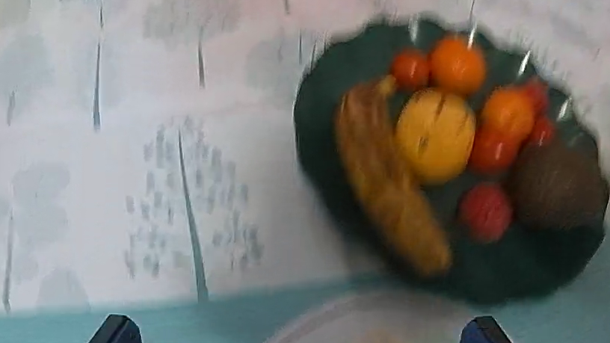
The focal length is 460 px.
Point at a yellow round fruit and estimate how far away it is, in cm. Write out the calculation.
Location: (436, 123)
Edges: (395, 127), (471, 148)
Apparent size = sqrt((471 - 395)^2 + (148 - 127)^2) = 79 px
Physical size ≈ 4.8 cm
Depth = focal length * physical size / apparent size = 460 * 4.8 / 79 = 27.9 cm
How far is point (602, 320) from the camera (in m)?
0.265
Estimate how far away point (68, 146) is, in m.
0.295
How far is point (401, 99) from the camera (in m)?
0.329
